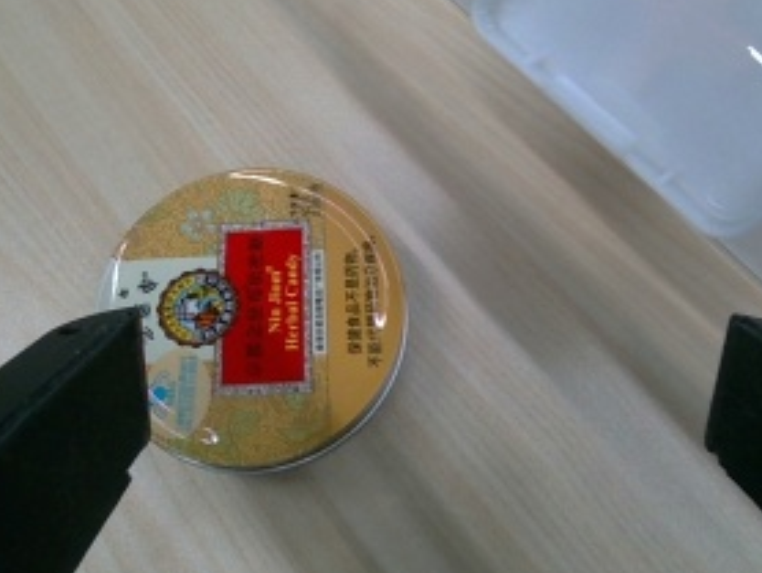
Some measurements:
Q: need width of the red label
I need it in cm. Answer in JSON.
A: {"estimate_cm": 1.5}
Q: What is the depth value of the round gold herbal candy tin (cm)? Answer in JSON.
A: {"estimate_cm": 13.6}
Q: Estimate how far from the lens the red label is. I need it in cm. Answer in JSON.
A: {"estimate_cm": 13.0}
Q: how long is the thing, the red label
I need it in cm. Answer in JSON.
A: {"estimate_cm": 3.5}
